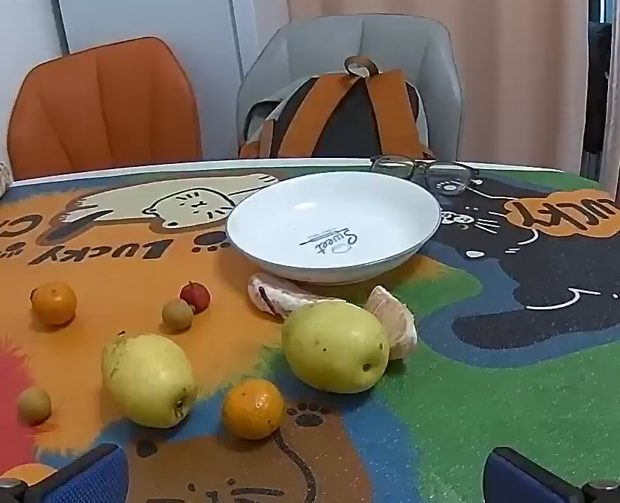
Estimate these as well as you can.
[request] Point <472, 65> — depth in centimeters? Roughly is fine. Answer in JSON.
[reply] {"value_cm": 165}
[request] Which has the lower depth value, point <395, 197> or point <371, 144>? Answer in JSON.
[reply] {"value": "point <395, 197>"}
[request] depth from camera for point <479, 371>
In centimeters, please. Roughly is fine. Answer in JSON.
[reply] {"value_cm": 38}
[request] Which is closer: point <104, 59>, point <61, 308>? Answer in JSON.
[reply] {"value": "point <61, 308>"}
